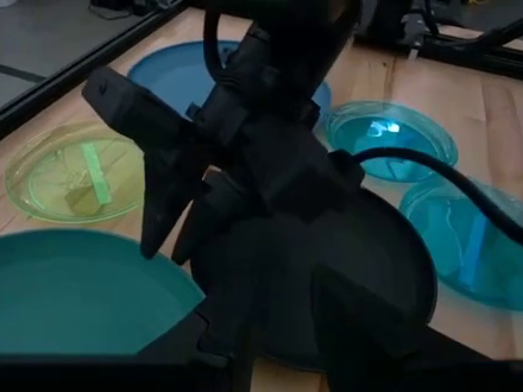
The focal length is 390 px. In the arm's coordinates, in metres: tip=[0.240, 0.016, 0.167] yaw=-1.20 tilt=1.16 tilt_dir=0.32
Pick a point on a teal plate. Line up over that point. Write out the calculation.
Teal plate: at (49, 291)
Spot straight below the gripper: below the image
Gap right in the image ≈ -0.148 m
Gap up in the image ≈ 0.103 m
Image right, in the arm's axes = (cos(yaw), sin(yaw)) = (cos(-1.20), sin(-1.20)) = (0.362, -0.932)
Image up, in the arm's axes = (-sin(yaw), cos(yaw)) = (0.932, 0.362)
Move = gap right × image right + gap up × image up = -0.148 × (0.362, -0.932) + 0.103 × (0.932, 0.362) = (0.042, 0.175) m
Target = tip + move = (0.240, 0.016) + (0.042, 0.175) = (0.282, 0.191) m
Distance to move = √(0.042² + 0.175²) = 0.180 m
Lined up already (within 0.02 m)? 0.180 ≥ 0.02, so no
